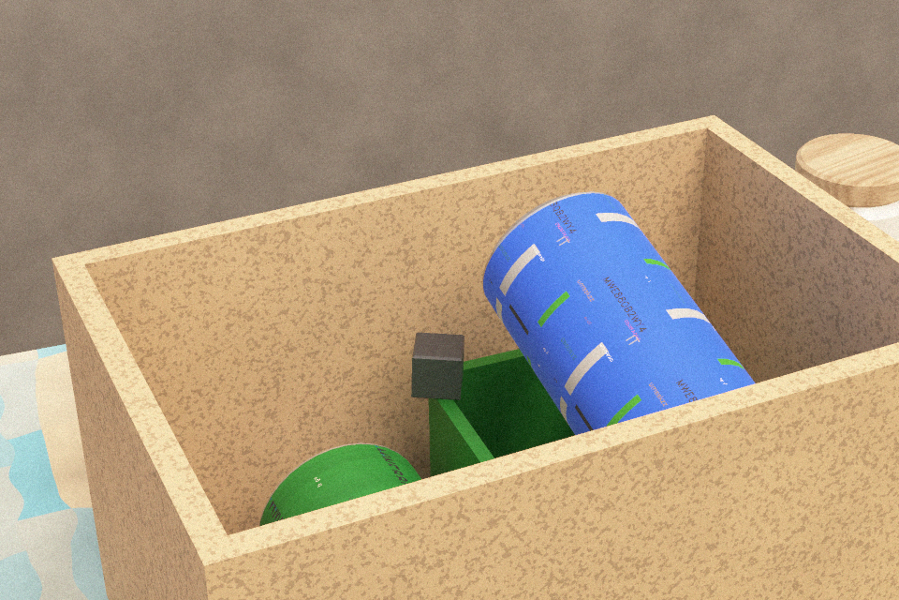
- farther from camera: the block @ 437,366 than point 684,562?
Options: No | Yes
- Yes
- What's the depth to the can @ 603,315?
Options: 0.34 meters | 0.20 meters | 0.59 meters
- 0.59 meters
- Need depth of point 348,36 from the camera.
Options: 1.81 meters | 1.17 meters | 2.80 meters | 0.76 meters
- 1.17 meters
- Checking: how far is point 800,30 from my camera right now?
Options: 0.32 meters | 0.51 meters | 0.81 meters | 1.30 meters
- 1.30 meters
- closer one? point 627,57 / point 750,514
Options: point 750,514 | point 627,57
- point 750,514
- Can you tell how far point 696,289 is from the camera?
Options: 0.75 meters | 1.42 meters | 0.21 meters | 0.40 meters
- 0.75 meters
- What is the distance between the camera and point 638,153?
Options: 1.08 meters | 0.70 meters
- 0.70 meters
